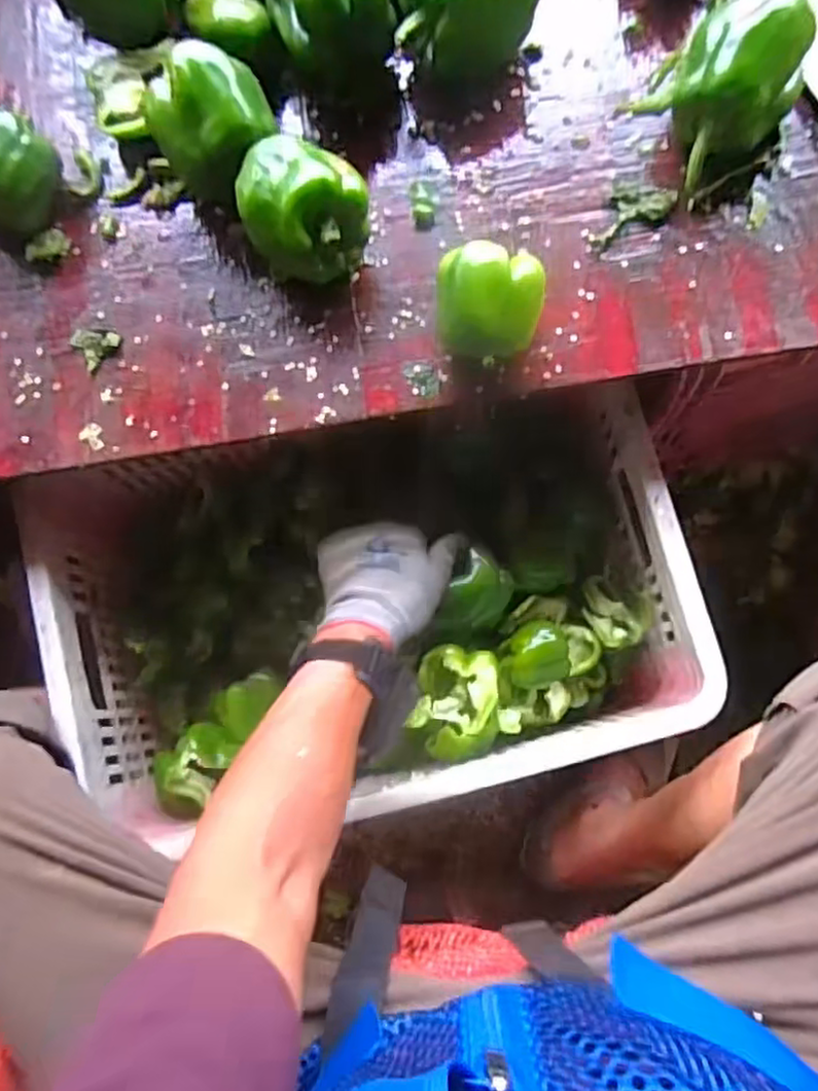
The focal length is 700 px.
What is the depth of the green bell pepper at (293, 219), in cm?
48.6
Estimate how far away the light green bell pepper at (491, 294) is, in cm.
46.6
